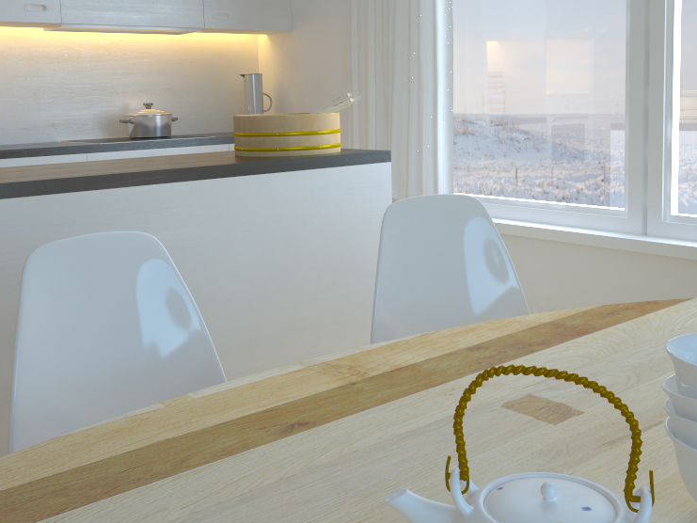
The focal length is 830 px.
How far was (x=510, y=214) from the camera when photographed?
392 cm

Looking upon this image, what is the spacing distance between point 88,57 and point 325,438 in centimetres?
405

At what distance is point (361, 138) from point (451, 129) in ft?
2.08

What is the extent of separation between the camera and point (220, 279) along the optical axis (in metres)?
2.52

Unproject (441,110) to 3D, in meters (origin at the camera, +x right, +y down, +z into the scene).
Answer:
(0.45, -0.73, 3.98)

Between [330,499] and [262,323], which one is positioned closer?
[330,499]

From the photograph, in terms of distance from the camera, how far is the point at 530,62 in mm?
3727

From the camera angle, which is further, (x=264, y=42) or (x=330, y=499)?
(x=264, y=42)

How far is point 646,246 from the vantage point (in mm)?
3267

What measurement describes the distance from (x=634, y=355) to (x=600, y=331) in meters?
0.13

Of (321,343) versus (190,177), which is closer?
(190,177)

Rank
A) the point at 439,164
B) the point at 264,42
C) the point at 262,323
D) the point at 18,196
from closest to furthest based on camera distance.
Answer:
the point at 18,196, the point at 262,323, the point at 439,164, the point at 264,42

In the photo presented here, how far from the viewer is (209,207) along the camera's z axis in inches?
97.0

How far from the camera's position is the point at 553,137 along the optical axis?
3697mm

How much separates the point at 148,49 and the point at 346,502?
4.35m

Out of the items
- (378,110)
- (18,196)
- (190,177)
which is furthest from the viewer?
(378,110)

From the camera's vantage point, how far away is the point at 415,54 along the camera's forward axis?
4.03 m

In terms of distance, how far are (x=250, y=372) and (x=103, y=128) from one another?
2559mm

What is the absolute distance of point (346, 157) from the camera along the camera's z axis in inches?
109

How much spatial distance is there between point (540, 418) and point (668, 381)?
251 mm

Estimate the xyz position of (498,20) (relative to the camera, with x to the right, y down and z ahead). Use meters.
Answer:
(0.71, -1.13, 3.83)

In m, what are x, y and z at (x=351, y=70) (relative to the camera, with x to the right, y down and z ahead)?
(0.02, -1.03, 4.44)

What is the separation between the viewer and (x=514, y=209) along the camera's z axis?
3892 millimetres
